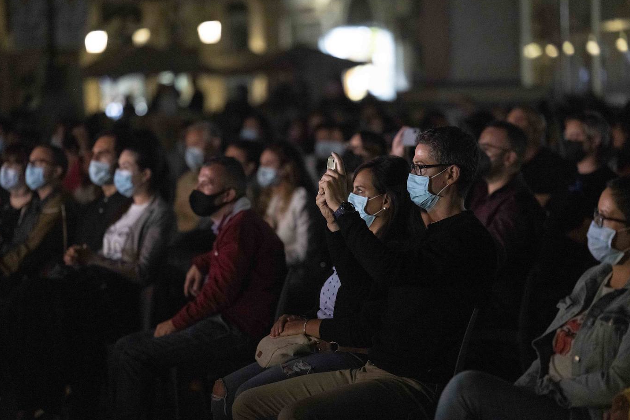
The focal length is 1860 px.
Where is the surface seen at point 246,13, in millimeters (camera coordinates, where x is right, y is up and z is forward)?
(-2742, 7873, 74810)

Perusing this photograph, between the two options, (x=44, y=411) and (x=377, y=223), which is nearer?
(x=377, y=223)

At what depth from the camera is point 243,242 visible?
1024 centimetres

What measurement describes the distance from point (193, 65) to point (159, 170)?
26655 millimetres

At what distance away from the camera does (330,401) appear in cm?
740

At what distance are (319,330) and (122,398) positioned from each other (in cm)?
188

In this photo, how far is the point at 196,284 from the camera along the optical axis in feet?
36.3

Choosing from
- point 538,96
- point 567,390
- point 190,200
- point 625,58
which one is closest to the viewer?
point 567,390

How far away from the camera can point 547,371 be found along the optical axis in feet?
27.3

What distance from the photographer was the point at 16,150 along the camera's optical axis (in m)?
14.1

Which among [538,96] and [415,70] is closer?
[538,96]

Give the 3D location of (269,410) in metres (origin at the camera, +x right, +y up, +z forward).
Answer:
(-0.20, -0.86, 8.02)

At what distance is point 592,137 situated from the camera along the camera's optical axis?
44.9ft

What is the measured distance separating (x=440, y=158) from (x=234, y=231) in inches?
108

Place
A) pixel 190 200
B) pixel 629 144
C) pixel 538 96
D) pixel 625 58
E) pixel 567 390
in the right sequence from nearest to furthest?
pixel 567 390 < pixel 190 200 < pixel 629 144 < pixel 625 58 < pixel 538 96

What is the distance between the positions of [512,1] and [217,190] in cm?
4284

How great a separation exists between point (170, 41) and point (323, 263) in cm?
6057

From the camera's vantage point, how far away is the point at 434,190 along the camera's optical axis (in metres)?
7.79

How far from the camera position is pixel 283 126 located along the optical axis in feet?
97.4

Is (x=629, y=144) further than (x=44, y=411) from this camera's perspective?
Yes

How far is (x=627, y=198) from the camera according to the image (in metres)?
8.06

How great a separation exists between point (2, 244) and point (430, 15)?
4441 centimetres

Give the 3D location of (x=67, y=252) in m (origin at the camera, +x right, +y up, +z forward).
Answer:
(-1.56, -0.27, 11.73)
